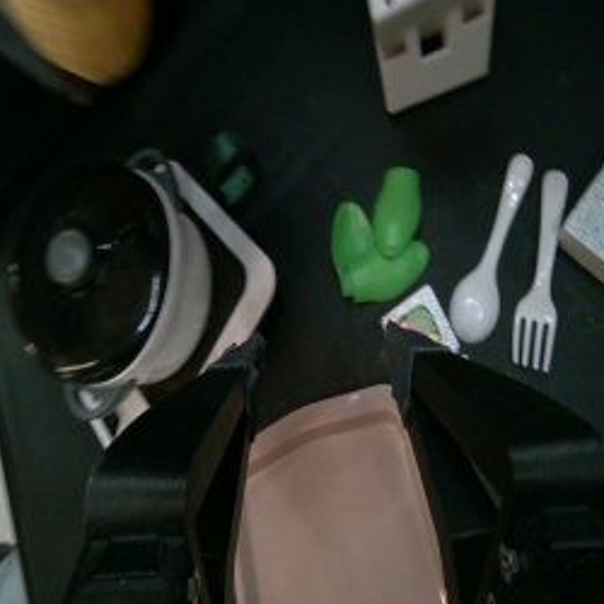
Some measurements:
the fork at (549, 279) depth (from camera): 21.9cm
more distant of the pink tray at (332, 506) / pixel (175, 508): the pink tray at (332, 506)
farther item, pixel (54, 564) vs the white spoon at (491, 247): pixel (54, 564)
